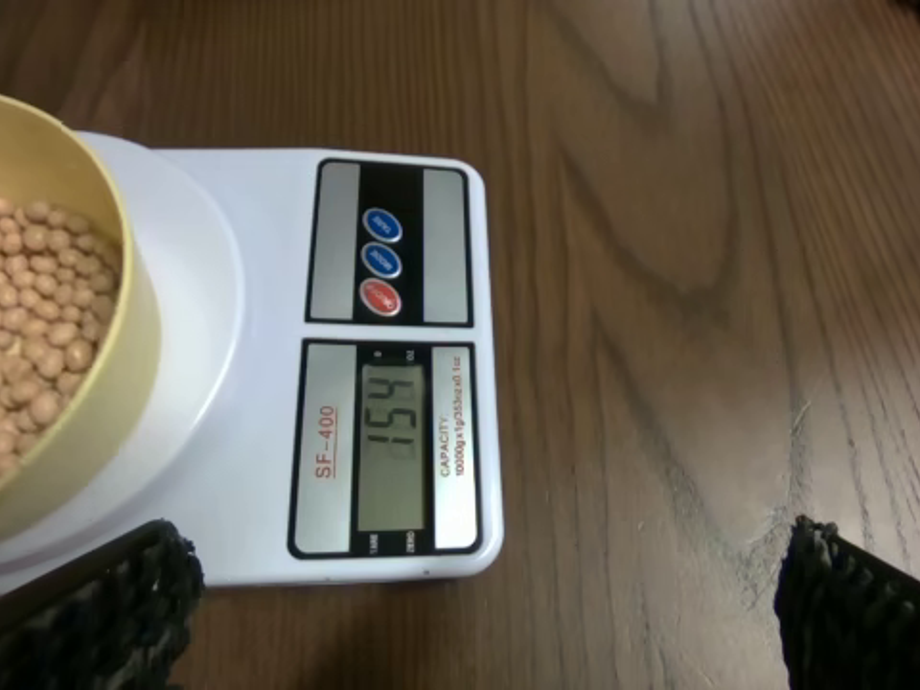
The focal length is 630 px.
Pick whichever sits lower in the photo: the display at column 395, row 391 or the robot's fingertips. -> The robot's fingertips
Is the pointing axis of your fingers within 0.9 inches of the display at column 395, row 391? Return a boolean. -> False
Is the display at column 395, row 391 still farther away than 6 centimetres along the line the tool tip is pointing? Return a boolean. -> True
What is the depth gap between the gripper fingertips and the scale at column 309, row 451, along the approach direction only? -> 8.3 centimetres
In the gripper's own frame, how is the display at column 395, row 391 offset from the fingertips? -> 3.1 centimetres left, 2.9 centimetres down and 10.2 centimetres forward
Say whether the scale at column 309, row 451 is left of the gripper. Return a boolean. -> True
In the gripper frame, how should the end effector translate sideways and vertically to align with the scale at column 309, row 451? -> 5.5 centimetres left and 3.9 centimetres down
